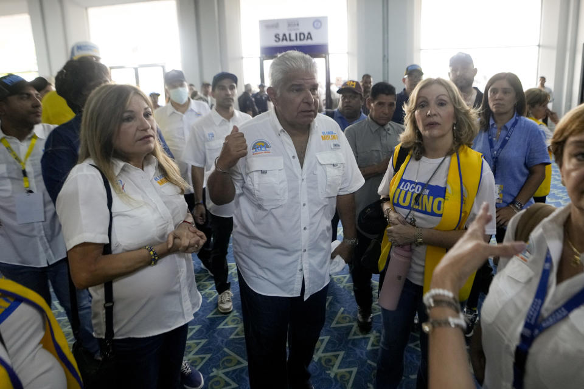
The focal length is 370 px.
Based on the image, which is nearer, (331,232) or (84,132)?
(84,132)

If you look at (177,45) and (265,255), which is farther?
(177,45)

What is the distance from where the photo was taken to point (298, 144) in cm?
177

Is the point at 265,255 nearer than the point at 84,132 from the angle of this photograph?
No

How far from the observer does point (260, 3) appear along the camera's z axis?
10.9 m

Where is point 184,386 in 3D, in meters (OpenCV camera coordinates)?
(-0.62, 1.12, 2.13)

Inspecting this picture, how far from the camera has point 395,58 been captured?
31.9ft

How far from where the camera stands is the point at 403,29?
9.52 metres

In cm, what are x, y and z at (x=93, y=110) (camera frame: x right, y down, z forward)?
(-74, -31, 137)

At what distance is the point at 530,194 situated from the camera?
2.36 meters

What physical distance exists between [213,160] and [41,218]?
1281 mm

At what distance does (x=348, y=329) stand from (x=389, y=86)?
1793 mm

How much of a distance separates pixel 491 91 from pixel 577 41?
33.7 ft

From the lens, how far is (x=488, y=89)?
2496mm

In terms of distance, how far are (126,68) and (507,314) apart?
13.2 m

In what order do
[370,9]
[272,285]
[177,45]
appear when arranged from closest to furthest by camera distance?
[272,285], [370,9], [177,45]

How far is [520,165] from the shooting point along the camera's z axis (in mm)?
2346

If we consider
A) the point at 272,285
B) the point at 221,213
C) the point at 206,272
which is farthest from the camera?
the point at 206,272

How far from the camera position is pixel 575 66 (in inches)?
390

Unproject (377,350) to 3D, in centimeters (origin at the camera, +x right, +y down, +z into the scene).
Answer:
(57, 103, 242)

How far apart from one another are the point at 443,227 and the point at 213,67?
9.98 metres

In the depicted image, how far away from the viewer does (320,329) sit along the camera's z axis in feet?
6.32

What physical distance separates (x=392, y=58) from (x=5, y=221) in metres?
9.55
